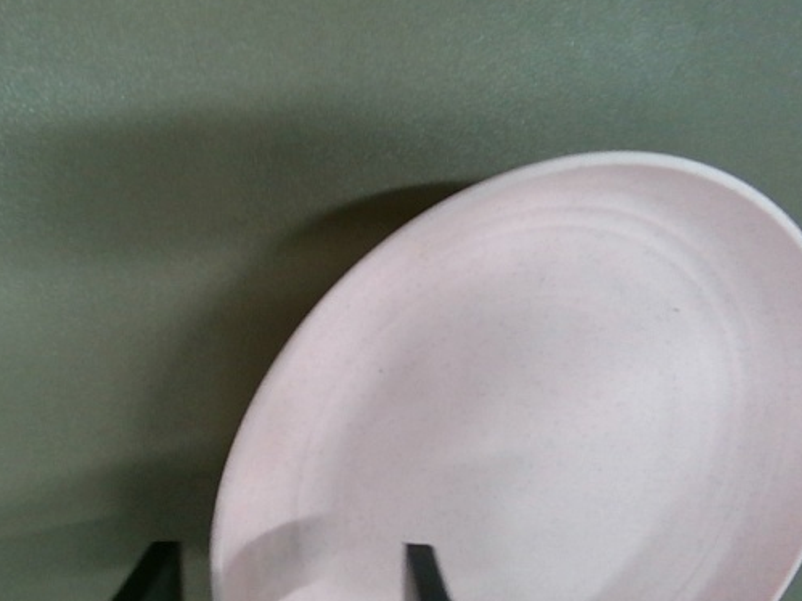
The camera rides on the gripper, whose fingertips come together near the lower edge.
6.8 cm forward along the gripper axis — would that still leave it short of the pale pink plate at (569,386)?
nope
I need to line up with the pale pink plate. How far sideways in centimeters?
right: 8.5 cm
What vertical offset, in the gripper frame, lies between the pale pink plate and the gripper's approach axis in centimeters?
up: 5.2 cm
